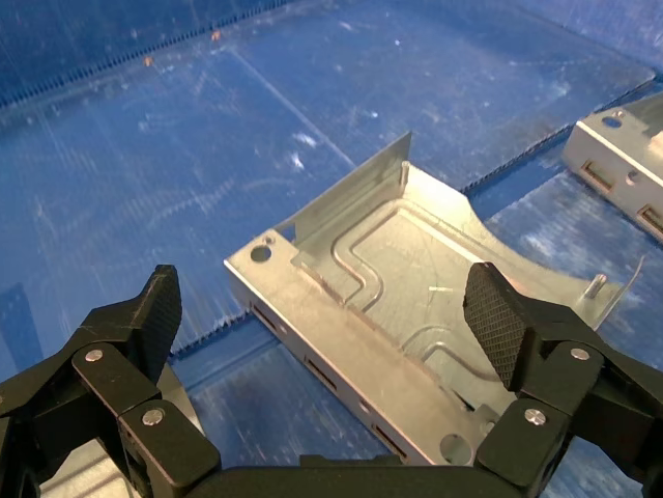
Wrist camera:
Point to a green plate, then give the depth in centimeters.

not in this picture

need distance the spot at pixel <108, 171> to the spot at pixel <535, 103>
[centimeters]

approximately 24.7 centimeters

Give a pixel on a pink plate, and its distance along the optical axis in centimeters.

not in this picture

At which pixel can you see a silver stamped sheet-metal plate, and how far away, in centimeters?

<383, 310>, 18.4 centimeters

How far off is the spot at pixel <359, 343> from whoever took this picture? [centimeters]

approximately 14.9 centimeters

